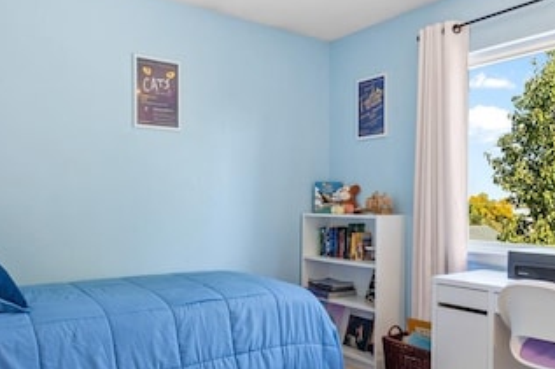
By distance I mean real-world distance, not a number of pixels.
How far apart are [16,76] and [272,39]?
5.83 feet

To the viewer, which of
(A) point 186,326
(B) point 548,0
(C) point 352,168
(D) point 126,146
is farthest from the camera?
(C) point 352,168

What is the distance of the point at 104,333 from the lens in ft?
7.02

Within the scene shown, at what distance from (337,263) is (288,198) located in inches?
24.7

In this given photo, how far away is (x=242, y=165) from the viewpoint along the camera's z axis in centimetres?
387

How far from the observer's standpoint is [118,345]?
7.03 ft

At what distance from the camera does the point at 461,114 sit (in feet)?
10.4

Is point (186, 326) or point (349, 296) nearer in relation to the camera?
point (186, 326)

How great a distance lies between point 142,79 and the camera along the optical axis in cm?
346

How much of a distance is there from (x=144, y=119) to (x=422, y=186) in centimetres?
181

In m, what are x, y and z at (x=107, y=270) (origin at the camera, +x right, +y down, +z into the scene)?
(-1.02, 0.53, 3.28)

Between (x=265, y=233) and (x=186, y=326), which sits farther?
(x=265, y=233)

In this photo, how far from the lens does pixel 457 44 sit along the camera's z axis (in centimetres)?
319

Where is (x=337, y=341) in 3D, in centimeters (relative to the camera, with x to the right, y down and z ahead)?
(31, 82, 270)

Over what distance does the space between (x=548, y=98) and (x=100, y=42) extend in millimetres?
2643

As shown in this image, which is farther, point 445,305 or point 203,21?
point 203,21

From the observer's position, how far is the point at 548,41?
9.50 feet

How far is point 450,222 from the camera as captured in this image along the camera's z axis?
3.12 meters

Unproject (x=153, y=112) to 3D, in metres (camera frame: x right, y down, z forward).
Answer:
(-0.78, -0.45, 3.50)

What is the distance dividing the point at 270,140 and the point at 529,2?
1.94m

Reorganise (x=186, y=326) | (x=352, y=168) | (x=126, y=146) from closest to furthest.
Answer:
(x=186, y=326), (x=126, y=146), (x=352, y=168)

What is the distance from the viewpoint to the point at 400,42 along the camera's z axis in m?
3.73

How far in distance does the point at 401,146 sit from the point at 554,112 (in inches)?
40.6
